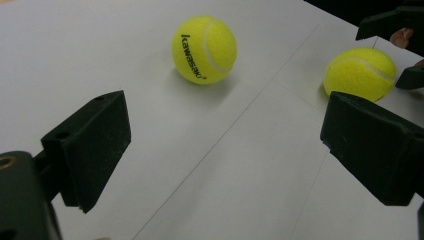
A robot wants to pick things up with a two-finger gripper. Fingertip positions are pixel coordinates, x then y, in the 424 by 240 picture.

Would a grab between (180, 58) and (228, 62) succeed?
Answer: No

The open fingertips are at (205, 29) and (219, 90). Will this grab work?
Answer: Yes

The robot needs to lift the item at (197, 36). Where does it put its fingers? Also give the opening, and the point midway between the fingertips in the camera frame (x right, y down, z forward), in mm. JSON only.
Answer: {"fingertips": [[169, 36], [235, 75]], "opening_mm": 79, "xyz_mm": [-9, -63, 213]}

